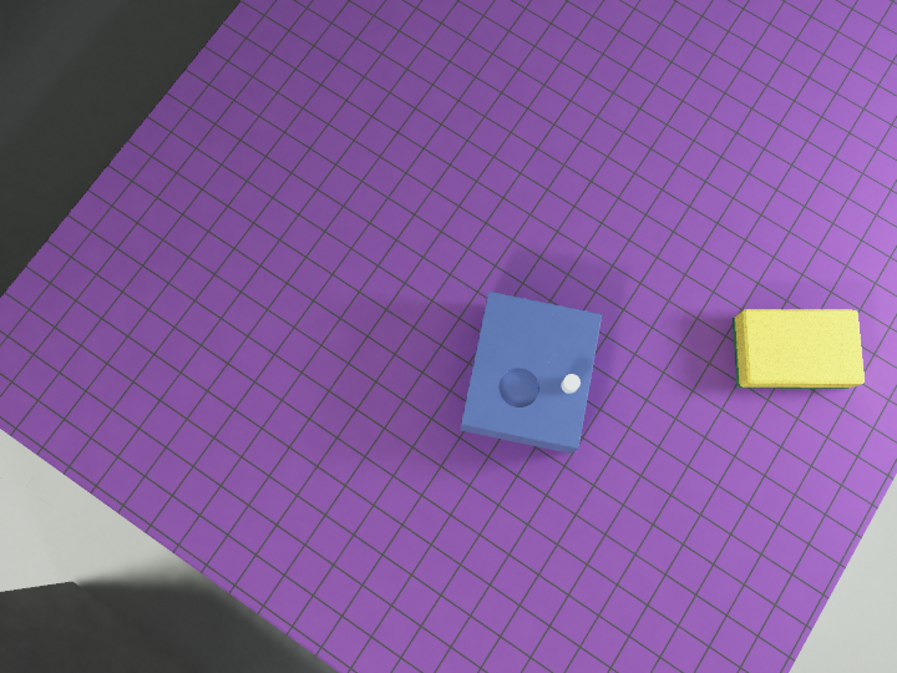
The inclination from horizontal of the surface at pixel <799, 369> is 0 deg.
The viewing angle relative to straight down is 13 deg.
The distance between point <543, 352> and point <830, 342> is 22.8 centimetres.
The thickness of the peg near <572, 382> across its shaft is 1.2 centimetres.
